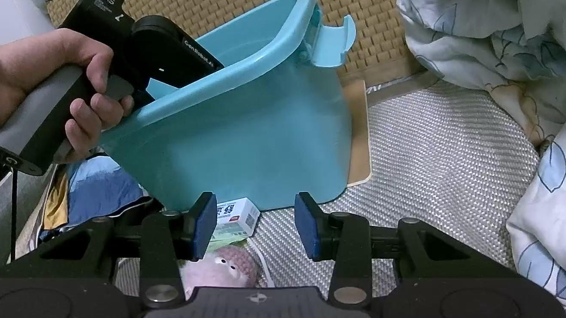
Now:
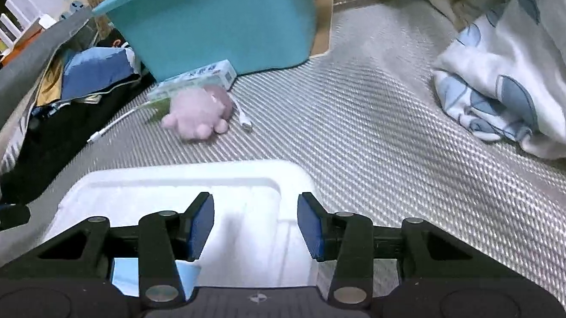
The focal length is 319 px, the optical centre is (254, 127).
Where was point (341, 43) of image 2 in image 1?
[384, 160]
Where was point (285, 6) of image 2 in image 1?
[312, 137]
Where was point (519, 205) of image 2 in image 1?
out of view
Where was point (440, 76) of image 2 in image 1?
[520, 240]
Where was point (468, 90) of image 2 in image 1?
[555, 269]
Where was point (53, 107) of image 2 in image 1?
[61, 232]
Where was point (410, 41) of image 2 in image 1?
[470, 154]
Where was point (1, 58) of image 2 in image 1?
hidden
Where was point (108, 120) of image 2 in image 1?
hidden
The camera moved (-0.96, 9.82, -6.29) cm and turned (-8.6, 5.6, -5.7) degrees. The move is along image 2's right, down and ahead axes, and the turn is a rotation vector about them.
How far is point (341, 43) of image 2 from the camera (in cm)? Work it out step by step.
In image 1: (384, 160)
Lens distortion: too large to triangulate
Estimated depth ≈ 35.0 cm
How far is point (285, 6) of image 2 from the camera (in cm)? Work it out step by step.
In image 1: (312, 137)
Lens distortion: too large to triangulate
Estimated depth ≈ 30.7 cm
